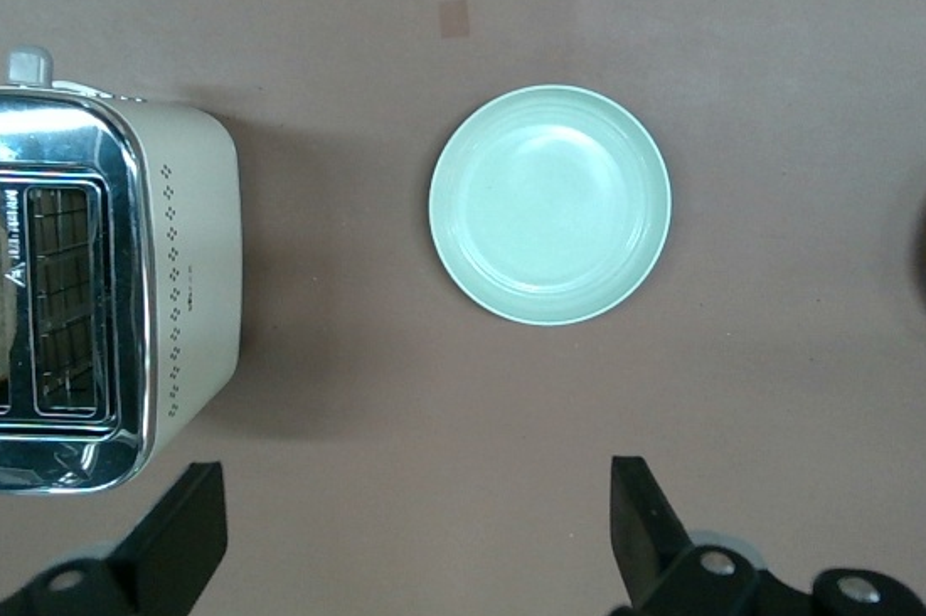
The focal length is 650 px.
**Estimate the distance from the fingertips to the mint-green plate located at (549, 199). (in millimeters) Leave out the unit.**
405

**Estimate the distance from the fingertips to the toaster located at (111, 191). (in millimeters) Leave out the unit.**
299

